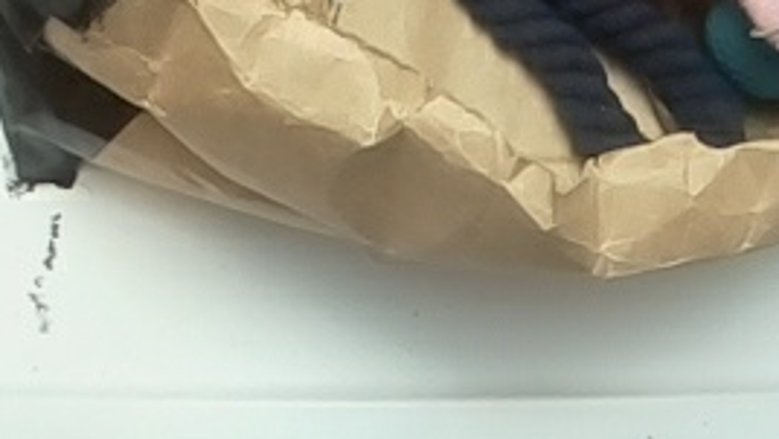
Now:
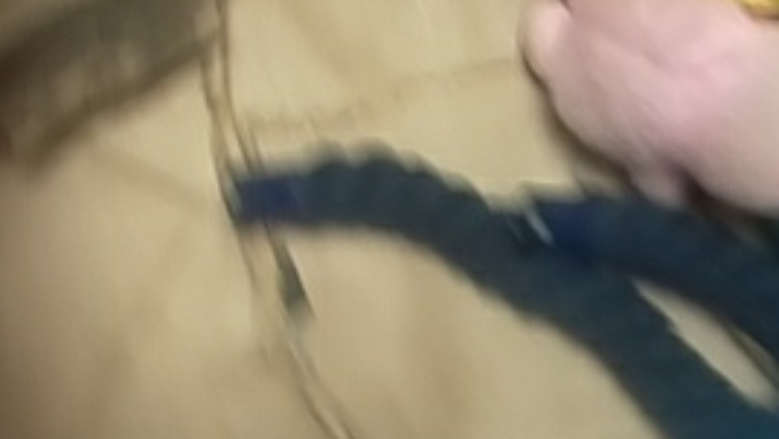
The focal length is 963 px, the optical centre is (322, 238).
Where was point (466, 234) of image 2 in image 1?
out of view
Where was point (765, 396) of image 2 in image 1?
[654, 134]
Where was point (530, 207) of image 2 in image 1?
out of view
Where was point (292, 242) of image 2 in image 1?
out of view
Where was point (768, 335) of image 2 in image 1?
[674, 95]
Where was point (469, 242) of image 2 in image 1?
out of view
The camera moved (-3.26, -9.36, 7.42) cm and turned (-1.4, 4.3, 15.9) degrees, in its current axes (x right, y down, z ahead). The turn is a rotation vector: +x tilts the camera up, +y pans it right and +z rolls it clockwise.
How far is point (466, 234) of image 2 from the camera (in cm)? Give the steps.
Same point in image 1: out of view, so can't triangulate
Depth by eye ≈ 21.5 cm
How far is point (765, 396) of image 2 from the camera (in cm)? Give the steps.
Same point in image 1: (654, 134)
Lens distortion: too large to triangulate
Depth by eye ≈ 21.0 cm
